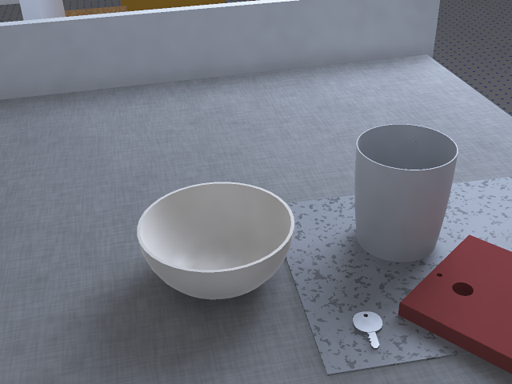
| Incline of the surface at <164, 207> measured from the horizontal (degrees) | 82 degrees |
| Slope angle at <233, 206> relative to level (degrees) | 69 degrees |
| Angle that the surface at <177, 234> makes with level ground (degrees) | 53 degrees |
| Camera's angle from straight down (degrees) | 58 degrees |
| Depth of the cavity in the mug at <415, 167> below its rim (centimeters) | 10 cm |
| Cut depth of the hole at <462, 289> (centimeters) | 1 cm |
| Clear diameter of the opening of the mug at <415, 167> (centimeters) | 9 cm |
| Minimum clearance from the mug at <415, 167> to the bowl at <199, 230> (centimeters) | 7 cm |
